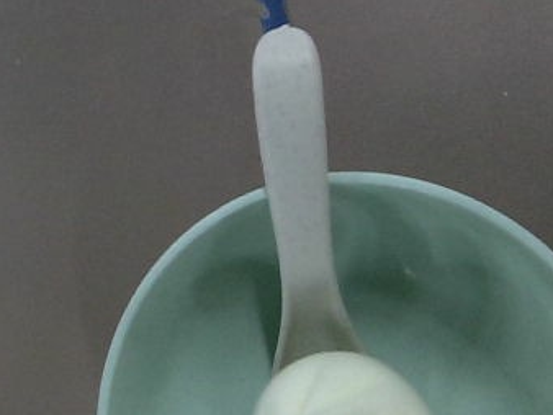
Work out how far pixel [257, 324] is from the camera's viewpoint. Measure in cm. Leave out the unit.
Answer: 24.6
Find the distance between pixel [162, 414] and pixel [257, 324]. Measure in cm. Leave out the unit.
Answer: 4.0
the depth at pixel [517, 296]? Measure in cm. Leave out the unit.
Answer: 21.7
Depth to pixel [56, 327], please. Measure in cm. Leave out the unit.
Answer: 26.9
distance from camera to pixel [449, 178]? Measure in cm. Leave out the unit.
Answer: 24.6
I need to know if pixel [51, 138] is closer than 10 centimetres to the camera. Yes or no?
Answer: no
